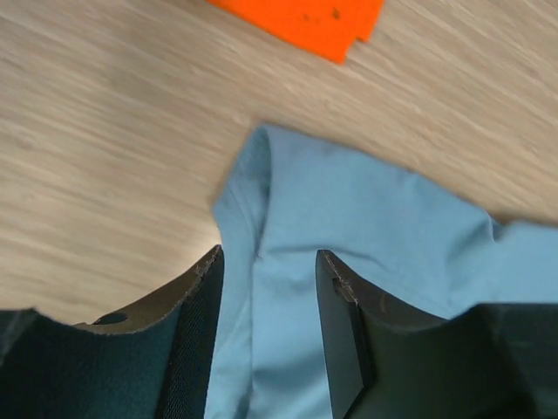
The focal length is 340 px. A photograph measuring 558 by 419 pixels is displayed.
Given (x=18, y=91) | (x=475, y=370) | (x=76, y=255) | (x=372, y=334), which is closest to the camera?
(x=475, y=370)

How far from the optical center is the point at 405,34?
24.9 centimetres

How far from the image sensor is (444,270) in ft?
0.99

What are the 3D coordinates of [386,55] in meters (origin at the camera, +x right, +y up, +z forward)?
(0.079, 0.115, 0.250)

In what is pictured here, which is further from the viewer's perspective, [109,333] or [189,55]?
[189,55]

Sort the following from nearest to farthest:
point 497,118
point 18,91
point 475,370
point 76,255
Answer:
1. point 475,370
2. point 18,91
3. point 76,255
4. point 497,118

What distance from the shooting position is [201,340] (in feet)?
0.31

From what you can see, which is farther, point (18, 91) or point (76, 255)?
point (76, 255)

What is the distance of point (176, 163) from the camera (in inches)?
9.60

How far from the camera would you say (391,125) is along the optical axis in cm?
26.4

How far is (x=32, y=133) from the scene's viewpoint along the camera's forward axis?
0.22 metres

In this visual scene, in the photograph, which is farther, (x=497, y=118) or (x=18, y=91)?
(x=497, y=118)

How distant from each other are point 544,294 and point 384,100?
25.6 cm

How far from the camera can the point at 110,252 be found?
0.826ft

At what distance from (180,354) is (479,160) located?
293mm

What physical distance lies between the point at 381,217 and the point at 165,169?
170 mm

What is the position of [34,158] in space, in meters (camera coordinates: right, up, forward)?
(-0.165, 0.036, 0.227)

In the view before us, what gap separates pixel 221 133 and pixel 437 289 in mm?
232

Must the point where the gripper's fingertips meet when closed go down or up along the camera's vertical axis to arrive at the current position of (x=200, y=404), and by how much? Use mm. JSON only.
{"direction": "down", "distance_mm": 36}

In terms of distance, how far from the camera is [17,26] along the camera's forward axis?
0.21m

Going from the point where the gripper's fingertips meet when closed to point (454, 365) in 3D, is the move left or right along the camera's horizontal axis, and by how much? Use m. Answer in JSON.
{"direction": "right", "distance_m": 0.025}

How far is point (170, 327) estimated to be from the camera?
2.66 inches

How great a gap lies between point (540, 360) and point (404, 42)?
26.8cm

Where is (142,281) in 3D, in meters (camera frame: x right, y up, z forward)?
(-0.105, -0.054, 0.261)

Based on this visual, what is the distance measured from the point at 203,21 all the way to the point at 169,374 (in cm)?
22.4

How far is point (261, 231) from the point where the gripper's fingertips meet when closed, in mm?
115

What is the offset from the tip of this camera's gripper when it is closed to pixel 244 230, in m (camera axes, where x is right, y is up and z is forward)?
(-0.024, 0.003, 0.112)
